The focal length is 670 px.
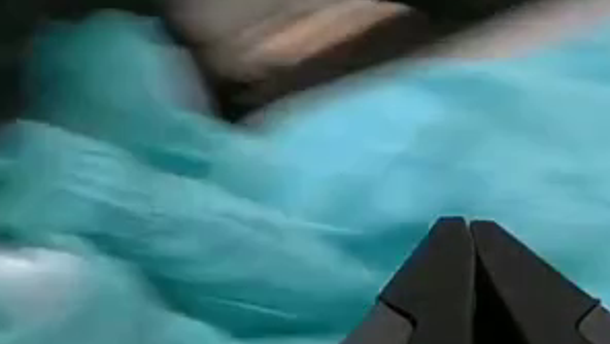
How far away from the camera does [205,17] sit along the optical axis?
1.832 ft

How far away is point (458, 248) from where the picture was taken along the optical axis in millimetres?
90

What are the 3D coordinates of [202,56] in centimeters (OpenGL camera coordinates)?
(-8.0, 9.3, -55.0)

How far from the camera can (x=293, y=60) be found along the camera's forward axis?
589mm

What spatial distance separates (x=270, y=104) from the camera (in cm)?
56.7

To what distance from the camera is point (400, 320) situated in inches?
2.77

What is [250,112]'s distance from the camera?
568 millimetres

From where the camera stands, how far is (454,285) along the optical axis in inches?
3.10

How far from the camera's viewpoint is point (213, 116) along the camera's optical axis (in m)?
0.555

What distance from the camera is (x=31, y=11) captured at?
0.239m
